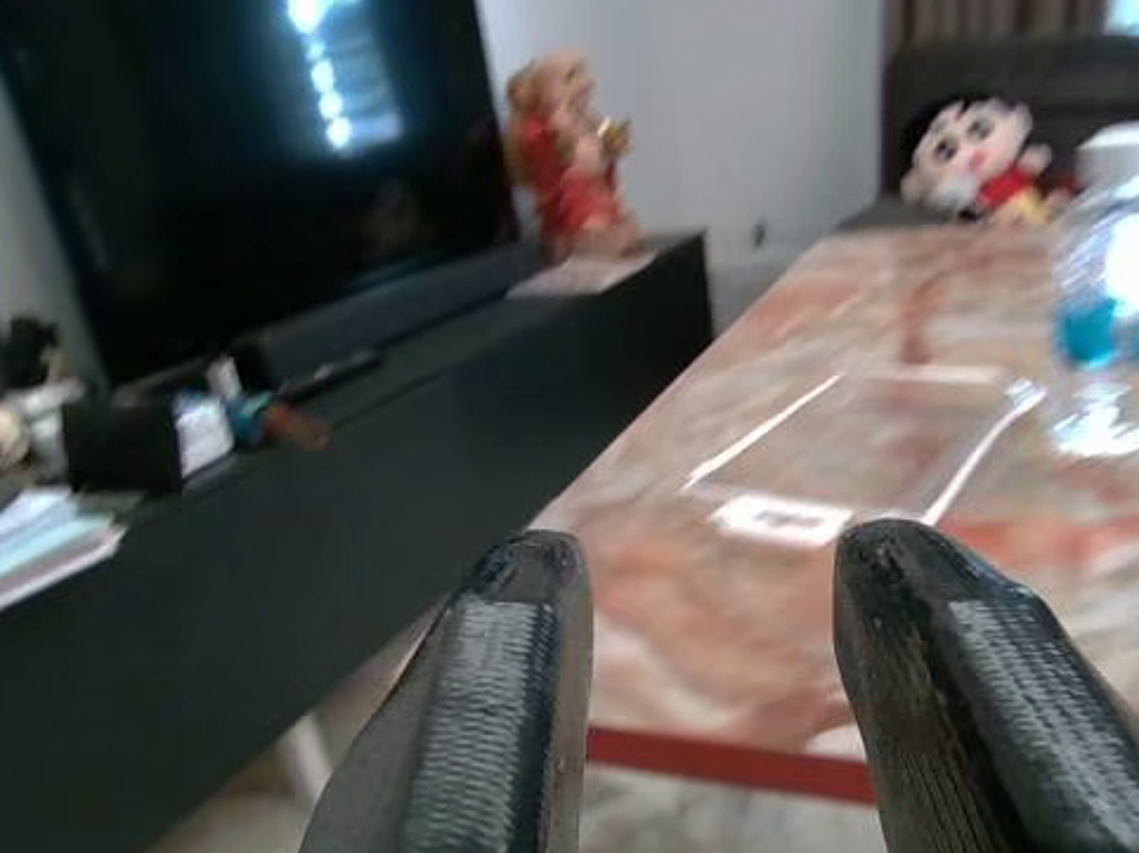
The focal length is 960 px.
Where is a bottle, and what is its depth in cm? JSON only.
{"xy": [1116, 317], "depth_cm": 42.1}
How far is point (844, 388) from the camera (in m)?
0.581
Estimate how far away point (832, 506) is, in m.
0.429
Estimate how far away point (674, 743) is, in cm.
29.8
